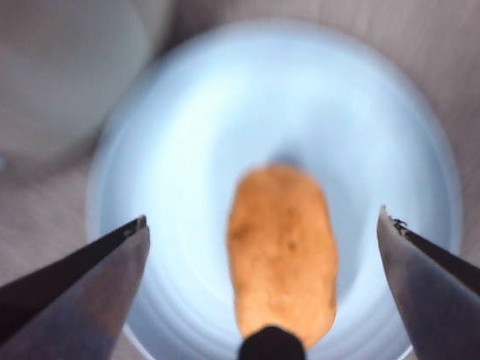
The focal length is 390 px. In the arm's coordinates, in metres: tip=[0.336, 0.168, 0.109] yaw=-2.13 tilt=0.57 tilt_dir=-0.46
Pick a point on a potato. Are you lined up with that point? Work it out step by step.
Potato: at (282, 257)
Where the gripper would land: (269, 227)
Gap right in the image ≈ 0.006 m
Gap up in the image ≈ -0.013 m
Image right, in the arm's axes = (cos(yaw), sin(yaw)) = (cos(-2.13), sin(-2.13)) = (-0.531, -0.848)
Image up, in the arm's axes = (-sin(yaw), cos(yaw)) = (0.848, -0.531)
Move = gap right × image right + gap up × image up = 0.006 × (-0.531, -0.848) + (-0.013) × (0.848, -0.531) = (-0.014, 0.002) m
Target = tip + move = (0.336, 0.168) + (-0.014, 0.002) = (0.322, 0.170) m
Distance to move = √((-0.014)² + 0.002²) = 0.014 m
Lined up (within 0.02 m)? 0.014 < 0.02, so yes
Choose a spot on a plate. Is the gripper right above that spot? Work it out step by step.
Plate: at (199, 162)
Where the gripper would land: (269, 227)
Gap right in the image ≈ -0.045 m
Gap up in the image ≈ 0.039 m
Image right, in the arm's axes = (cos(yaw), sin(yaw)) = (cos(-2.13), sin(-2.13)) = (-0.531, -0.848)
Image up, in the arm's axes = (-sin(yaw), cos(yaw)) = (0.848, -0.531)
Move = gap right × image right + gap up × image up = -0.045 × (-0.531, -0.848) + 0.039 × (0.848, -0.531) = (0.057, 0.017) m
Target = tip + move = (0.336, 0.168) + (0.057, 0.017) = (0.393, 0.185) m
Distance to move = √(0.057² + 0.017²) = 0.059 m
Lined up (within 0.02 m)? 0.059 ≥ 0.02, so no
